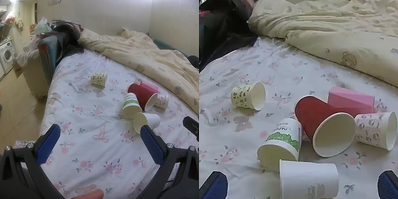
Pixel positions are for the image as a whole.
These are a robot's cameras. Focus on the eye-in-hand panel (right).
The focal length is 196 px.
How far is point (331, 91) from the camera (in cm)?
40.9
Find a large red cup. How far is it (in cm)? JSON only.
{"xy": [326, 124], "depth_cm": 31.1}
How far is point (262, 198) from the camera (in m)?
0.296
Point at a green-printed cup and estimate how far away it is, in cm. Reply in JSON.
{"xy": [280, 143], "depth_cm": 30.3}
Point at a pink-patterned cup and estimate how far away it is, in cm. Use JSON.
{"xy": [375, 129], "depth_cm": 31.7}
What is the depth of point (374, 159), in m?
0.328
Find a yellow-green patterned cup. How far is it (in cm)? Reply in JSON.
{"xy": [248, 96], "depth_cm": 44.5}
